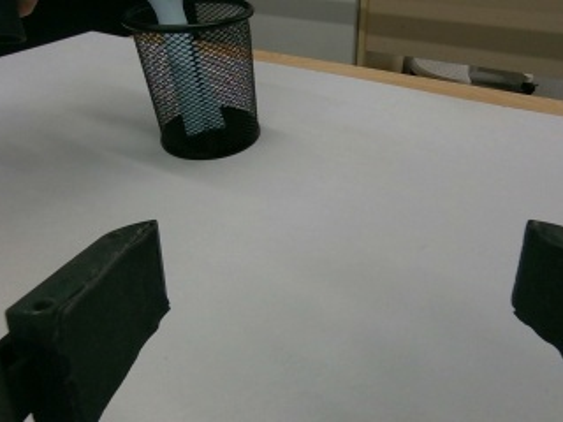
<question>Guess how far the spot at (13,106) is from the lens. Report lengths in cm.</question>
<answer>Around 39.8 cm.</answer>
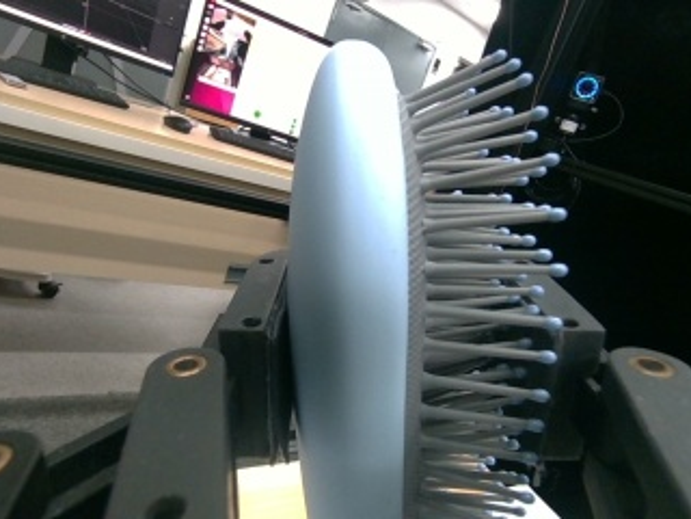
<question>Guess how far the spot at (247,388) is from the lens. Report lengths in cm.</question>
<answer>Around 8.2 cm.</answer>
